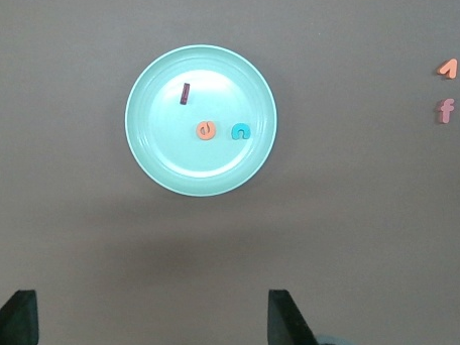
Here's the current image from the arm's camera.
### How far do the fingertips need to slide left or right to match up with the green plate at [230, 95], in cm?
For the green plate: 7.9 cm right.

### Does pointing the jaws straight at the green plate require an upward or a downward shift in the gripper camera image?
Direction: up.

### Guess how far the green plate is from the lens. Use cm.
It's roughly 52.4 cm from the lens.

